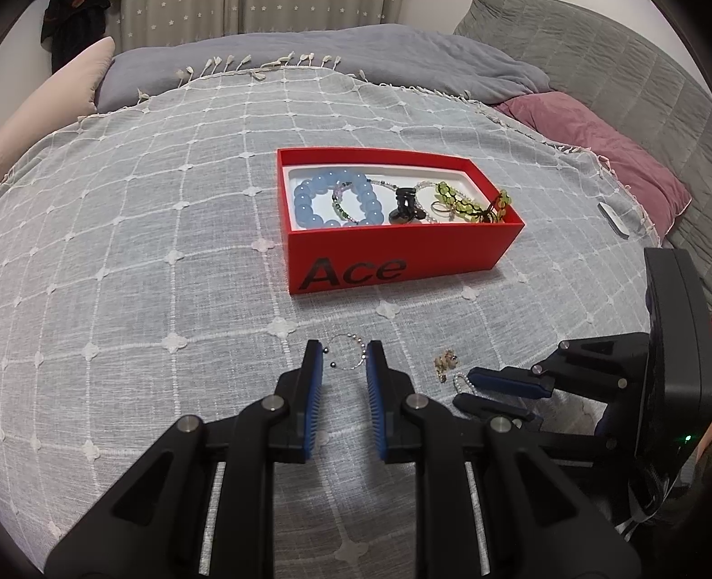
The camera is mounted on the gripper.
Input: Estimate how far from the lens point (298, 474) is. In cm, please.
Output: 12.1 cm
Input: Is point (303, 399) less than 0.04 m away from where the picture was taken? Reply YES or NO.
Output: NO
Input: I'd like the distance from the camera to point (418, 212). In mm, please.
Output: 184 mm
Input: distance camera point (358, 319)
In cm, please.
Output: 17.9 cm
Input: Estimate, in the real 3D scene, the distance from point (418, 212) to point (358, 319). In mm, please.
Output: 84 mm
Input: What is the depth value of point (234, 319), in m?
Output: 0.164 m
